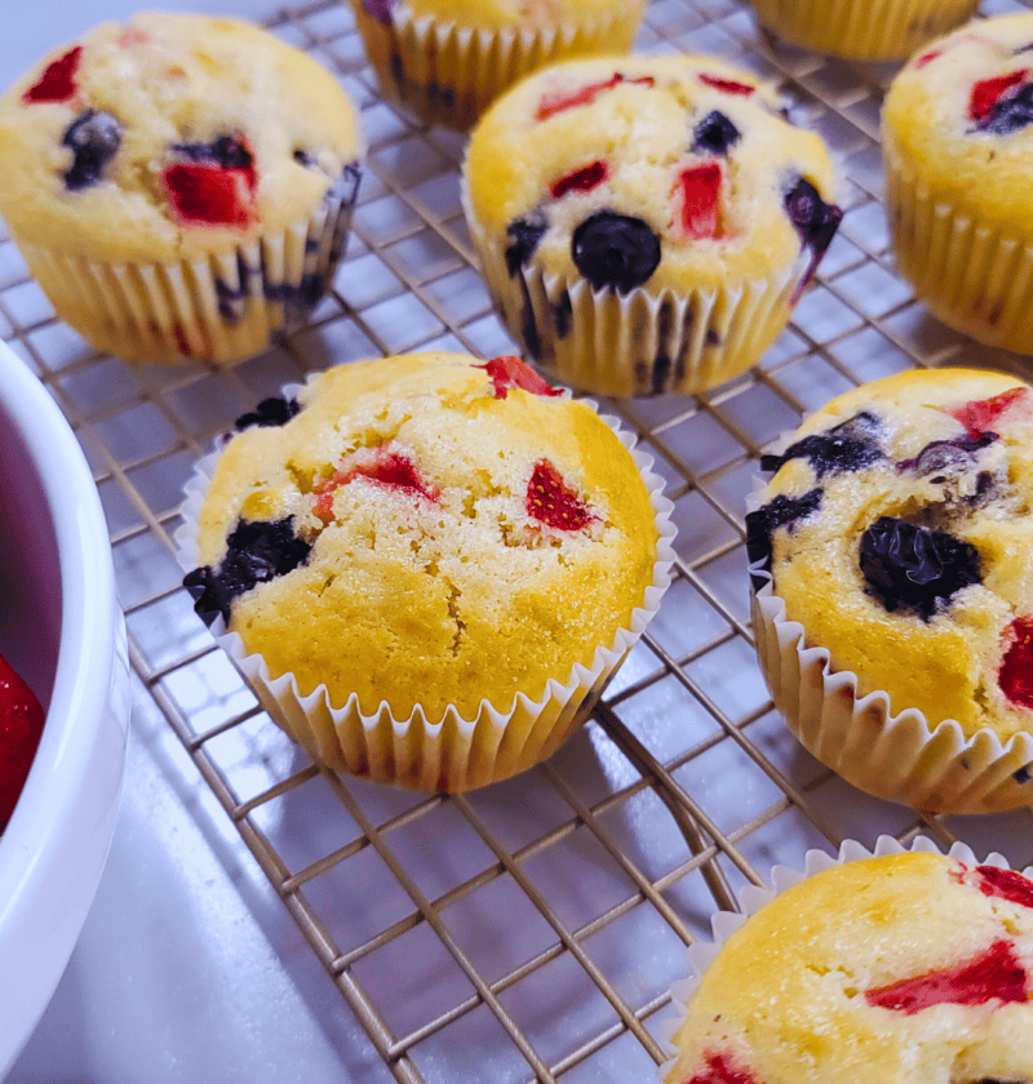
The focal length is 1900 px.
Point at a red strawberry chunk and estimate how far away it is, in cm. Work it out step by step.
Pixel: (958, 983)
Edges: (868, 1003), (1024, 971)
Size in the image = √((1024 − 868)² + (1003 − 971)²) = 159 px
Actual size ≈ 1.9 cm
Depth = focal length × actual size / size in the image = 1900 × 1.9 / 159 = 22.7 cm
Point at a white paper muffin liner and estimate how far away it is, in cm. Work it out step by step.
Pixel: (451, 736)
Edges: (257, 693), (613, 674)
Size in the image = √((613 − 257)² + (693 − 674)²) = 357 px
Actual size ≈ 5.1 cm
Depth = focal length × actual size / size in the image = 1900 × 5.1 / 357 = 27.1 cm
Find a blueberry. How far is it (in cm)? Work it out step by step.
Pixel: (245, 564)
Edges: (194, 603), (293, 529)
Size in the image = √((293 − 194)² + (603 − 529)²) = 124 px
Actual size ≈ 1.8 cm
Depth = focal length × actual size / size in the image = 1900 × 1.8 / 124 = 27.6 cm
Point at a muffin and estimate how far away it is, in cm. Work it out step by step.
Pixel: (426, 563)
Edges: (182, 551), (666, 574)
Size in the image = √((666 − 182)² + (574 − 551)²) = 485 px
Actual size ≈ 6.9 cm
Depth = focal length × actual size / size in the image = 1900 × 6.9 / 485 = 27.0 cm
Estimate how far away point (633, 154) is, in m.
0.31
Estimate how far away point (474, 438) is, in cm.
27.3
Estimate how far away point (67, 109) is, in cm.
31.1
